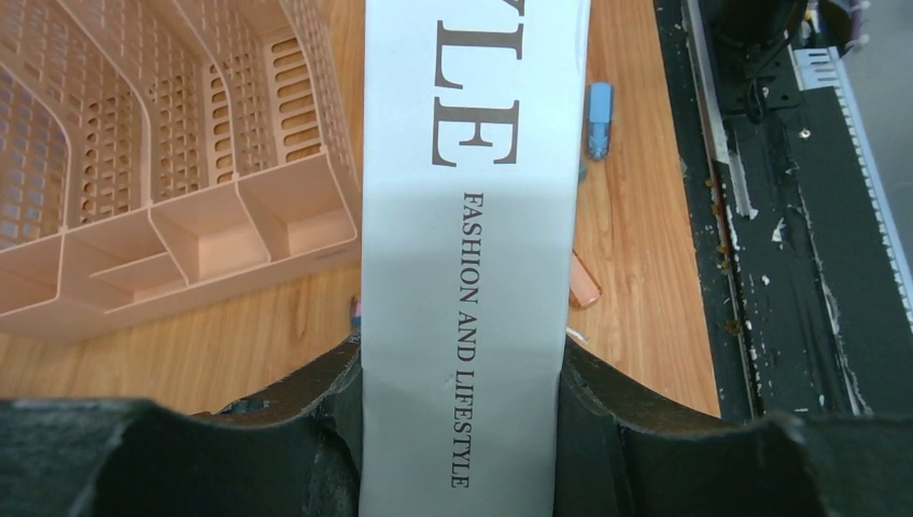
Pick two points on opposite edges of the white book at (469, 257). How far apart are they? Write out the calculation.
Physical size ≈ 4.4 cm
Opposite edges: (363, 256), (570, 259)
Size in pixels = √((570 − 363)² + (259 − 256)²) = 207 px
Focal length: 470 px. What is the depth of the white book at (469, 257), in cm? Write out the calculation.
Depth = focal length × physical size / size in pixels = 470 × 4.4 / 207 = 10.0 cm
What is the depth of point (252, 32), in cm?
54.5
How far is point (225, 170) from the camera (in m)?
0.50
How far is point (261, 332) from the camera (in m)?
0.44
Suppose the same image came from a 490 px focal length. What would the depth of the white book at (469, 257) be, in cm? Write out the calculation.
Depth = focal length × physical size / size in pixels = 490 × 4.4 / 207 = 10.4 cm
